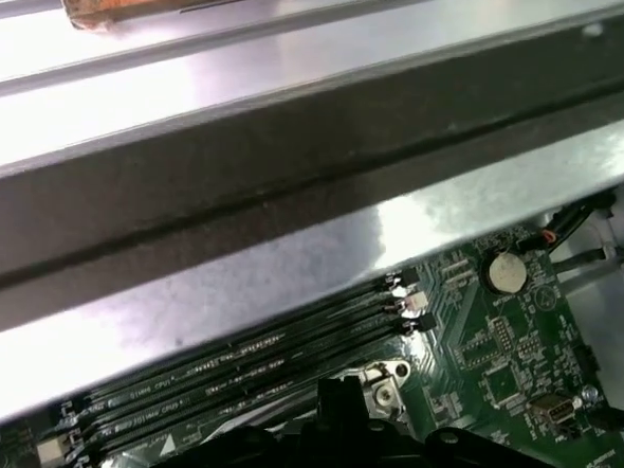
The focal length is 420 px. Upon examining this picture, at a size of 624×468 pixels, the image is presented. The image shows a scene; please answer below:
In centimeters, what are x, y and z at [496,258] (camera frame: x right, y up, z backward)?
(8.9, -1.2, -20.0)

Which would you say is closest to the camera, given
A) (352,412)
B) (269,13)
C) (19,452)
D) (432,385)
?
(352,412)

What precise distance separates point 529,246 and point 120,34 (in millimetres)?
230

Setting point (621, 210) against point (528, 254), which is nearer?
point (528, 254)

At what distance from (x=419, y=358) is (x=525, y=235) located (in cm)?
8.3

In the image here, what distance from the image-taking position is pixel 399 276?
0.612ft

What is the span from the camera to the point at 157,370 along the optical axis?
0.556 ft

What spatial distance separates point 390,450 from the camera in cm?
10.1

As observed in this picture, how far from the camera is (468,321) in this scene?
20.0cm

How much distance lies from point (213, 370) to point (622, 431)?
7.32 inches

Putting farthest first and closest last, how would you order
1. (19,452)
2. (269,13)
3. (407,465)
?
(269,13)
(19,452)
(407,465)

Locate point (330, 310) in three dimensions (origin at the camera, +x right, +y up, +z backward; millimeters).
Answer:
(8, -33, -184)

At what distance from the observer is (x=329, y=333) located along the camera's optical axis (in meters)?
0.184

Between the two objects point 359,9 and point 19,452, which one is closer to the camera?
point 19,452

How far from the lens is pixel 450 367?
0.195m

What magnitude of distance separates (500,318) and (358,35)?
6.65 inches

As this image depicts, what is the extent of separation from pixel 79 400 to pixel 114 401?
0.013 m

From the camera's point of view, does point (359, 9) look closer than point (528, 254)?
No

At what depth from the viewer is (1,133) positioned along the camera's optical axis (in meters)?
0.193

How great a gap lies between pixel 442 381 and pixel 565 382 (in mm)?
66

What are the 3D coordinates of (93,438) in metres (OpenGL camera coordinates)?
(-0.083, -0.078, -0.160)

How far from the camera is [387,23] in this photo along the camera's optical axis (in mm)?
238

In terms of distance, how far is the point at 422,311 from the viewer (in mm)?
185
